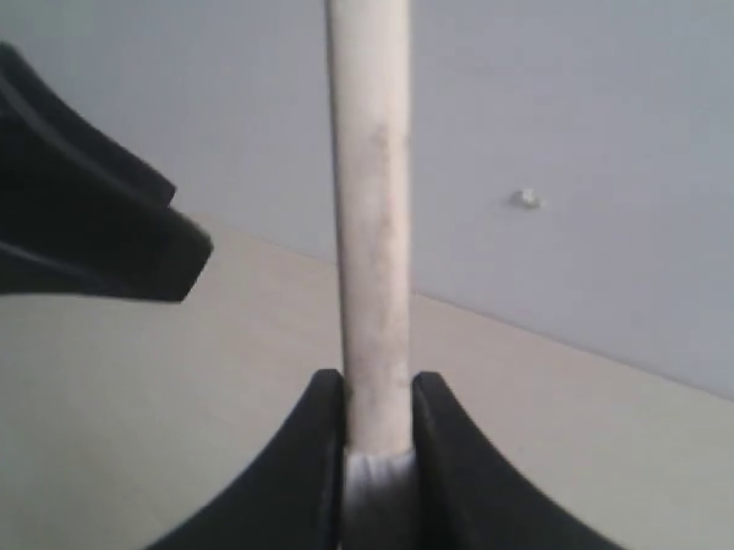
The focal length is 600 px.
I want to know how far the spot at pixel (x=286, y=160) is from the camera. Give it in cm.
approximately 59.7 centimetres

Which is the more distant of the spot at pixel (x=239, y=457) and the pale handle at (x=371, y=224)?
the spot at pixel (x=239, y=457)

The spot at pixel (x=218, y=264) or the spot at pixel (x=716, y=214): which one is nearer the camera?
the spot at pixel (x=716, y=214)

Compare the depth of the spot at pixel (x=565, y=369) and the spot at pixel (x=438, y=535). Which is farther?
the spot at pixel (x=565, y=369)

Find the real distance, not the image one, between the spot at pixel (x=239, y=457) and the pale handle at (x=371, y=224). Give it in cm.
approximately 41.9 centimetres

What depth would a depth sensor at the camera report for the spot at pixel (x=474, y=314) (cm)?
approximately 54.7 centimetres

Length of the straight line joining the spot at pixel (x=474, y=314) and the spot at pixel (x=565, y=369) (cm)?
approximately 9.9 centimetres

